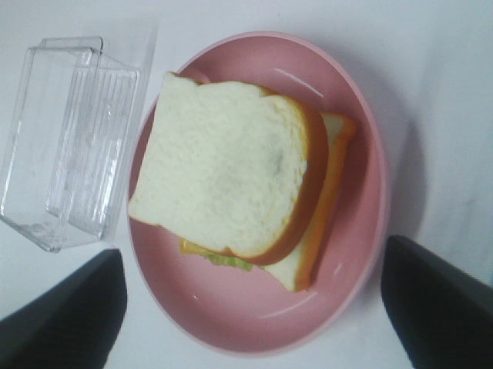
In gripper coordinates, the offset from the fingertips to the plate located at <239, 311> is 0.00 m to the left, 0.11 m down and 0.11 m forward.
The axial distance from the jaws to the bread slice located at <232, 176> is 0.10 m.
